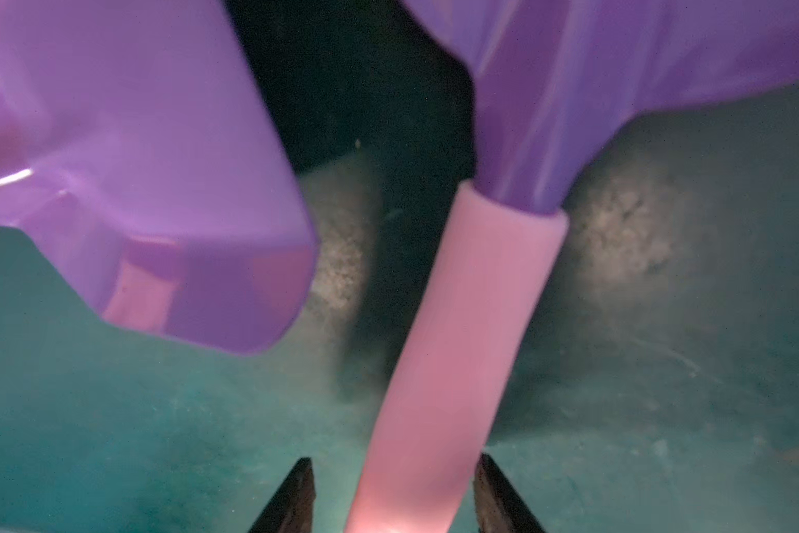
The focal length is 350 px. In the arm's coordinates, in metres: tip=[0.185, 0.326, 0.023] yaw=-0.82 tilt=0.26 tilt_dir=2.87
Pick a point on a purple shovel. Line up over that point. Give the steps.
Purple shovel: at (729, 50)
Where the gripper would land: (389, 485)
Error right in the image ≈ 0.042 m
Error up in the image ≈ 0.093 m
Image right, in the arm's axes = (cos(yaw), sin(yaw)) = (cos(-0.82), sin(-0.82)) = (0.682, -0.731)
Image up, in the arm's axes = (-sin(yaw), cos(yaw)) = (0.731, 0.682)
Move = error right · image right + error up · image up = 0.042 · (0.682, -0.731) + 0.093 · (0.731, 0.682) = (0.097, 0.033) m
Goal = tip + move = (0.185, 0.326) + (0.097, 0.033) = (0.282, 0.359) m
Length of the move = √(0.097² + 0.033²) = 0.102 m
Lined up before moving (within 0.02 m)? 0.102 ≥ 0.02, so no
